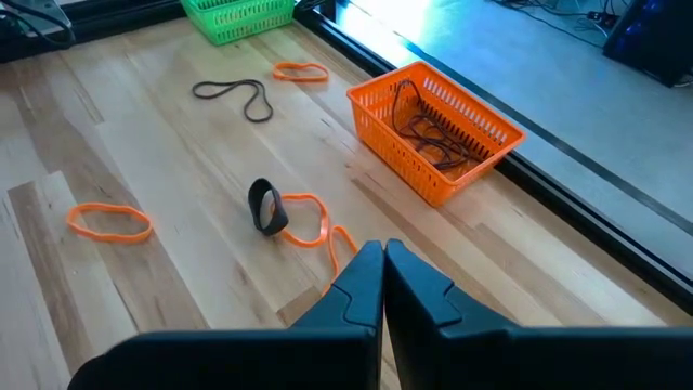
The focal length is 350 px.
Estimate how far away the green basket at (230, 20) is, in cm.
49.8
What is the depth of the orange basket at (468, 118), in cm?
38.6
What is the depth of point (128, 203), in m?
0.32
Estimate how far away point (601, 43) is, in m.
2.33
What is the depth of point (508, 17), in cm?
246.4
